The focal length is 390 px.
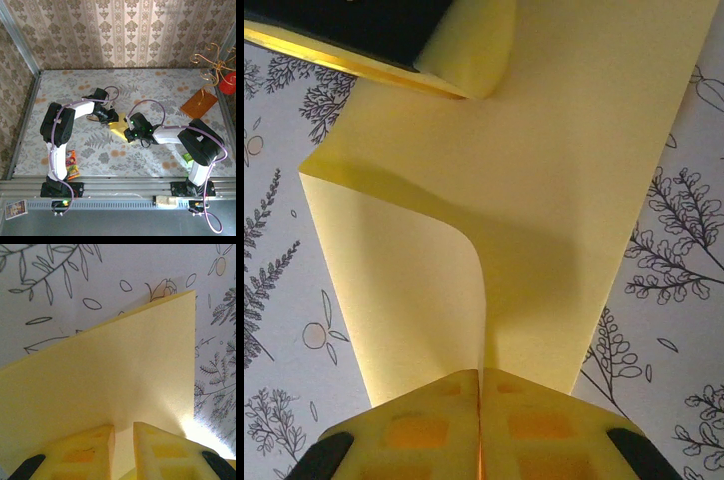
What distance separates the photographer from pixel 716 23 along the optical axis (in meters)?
0.103

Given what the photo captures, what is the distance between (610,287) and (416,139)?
0.230ft

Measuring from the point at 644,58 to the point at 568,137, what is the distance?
2.9 cm

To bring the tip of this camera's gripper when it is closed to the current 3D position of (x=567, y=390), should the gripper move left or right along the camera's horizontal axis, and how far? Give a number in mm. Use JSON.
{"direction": "right", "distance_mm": 22}

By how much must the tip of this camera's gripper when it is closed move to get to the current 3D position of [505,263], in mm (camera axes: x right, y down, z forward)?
(7, -29, 11)

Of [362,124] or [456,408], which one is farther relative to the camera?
[362,124]

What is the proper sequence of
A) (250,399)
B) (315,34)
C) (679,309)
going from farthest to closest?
1. (250,399)
2. (679,309)
3. (315,34)

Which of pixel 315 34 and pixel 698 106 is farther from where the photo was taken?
pixel 698 106

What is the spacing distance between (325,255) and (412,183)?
0.036 meters

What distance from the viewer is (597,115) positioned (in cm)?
10.5

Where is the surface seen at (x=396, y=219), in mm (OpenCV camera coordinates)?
(-26, -6, 115)

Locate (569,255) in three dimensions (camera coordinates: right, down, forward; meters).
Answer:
(0.022, 0.004, 0.101)

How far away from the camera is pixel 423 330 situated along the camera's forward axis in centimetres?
10.7

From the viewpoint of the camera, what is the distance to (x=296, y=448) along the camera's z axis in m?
0.111

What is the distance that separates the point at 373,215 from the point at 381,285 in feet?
0.070

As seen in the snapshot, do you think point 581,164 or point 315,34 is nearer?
point 315,34

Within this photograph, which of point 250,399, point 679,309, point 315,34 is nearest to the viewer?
point 315,34

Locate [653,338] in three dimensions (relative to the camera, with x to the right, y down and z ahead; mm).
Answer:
(40, 23, 93)

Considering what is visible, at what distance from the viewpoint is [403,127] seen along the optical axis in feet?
0.393

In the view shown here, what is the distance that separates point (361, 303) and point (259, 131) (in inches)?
3.07

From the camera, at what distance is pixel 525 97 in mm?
111

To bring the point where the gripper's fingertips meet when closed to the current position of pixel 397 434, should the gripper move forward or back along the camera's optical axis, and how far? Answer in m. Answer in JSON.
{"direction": "back", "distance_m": 0.025}

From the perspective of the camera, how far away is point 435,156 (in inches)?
4.54

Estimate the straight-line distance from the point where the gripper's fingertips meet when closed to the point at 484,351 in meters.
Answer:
0.011

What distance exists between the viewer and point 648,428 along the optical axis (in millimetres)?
90

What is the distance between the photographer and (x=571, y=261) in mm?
101

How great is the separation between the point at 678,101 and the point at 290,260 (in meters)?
0.123
